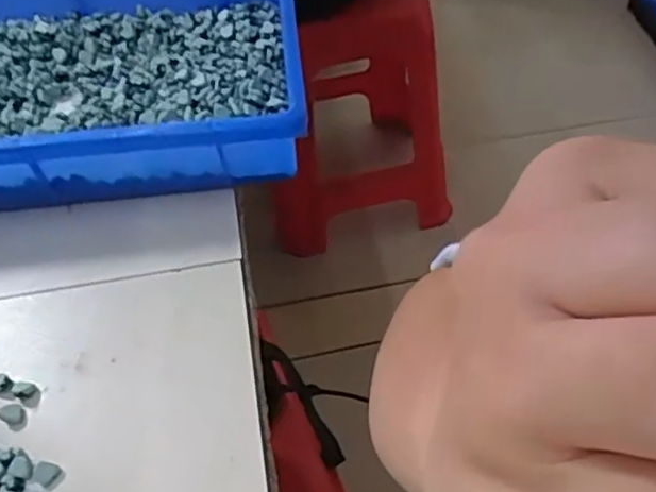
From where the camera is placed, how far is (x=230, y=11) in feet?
2.090

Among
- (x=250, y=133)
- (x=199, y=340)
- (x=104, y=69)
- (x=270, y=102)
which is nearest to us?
(x=199, y=340)

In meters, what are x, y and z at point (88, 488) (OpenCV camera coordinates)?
(-0.130, 0.134, 0.357)

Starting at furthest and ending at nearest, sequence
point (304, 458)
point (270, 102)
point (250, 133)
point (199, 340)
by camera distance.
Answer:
point (304, 458) > point (270, 102) > point (250, 133) > point (199, 340)

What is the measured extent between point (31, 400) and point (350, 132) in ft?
4.723

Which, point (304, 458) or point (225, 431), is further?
point (304, 458)

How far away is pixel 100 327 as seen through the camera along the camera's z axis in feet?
1.411

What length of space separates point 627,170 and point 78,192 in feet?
1.510

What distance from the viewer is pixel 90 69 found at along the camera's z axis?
61.1cm

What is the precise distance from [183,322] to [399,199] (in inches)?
44.10

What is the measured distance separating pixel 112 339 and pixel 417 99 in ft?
4.147

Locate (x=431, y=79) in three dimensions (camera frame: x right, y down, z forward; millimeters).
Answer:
(232, -351, 1499)

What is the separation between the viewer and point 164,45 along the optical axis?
623 millimetres

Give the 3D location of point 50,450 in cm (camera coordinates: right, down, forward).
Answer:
(-15.6, 11.7, 37.5)

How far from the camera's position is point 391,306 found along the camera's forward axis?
149.7 cm

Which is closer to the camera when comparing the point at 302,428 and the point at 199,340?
the point at 199,340

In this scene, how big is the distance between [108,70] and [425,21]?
2.878 ft

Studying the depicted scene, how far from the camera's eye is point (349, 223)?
4.966 feet

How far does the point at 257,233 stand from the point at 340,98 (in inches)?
17.16

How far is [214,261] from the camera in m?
0.467

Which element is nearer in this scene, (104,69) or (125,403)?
(125,403)

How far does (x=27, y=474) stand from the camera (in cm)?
36.2

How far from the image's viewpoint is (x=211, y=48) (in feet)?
1.966
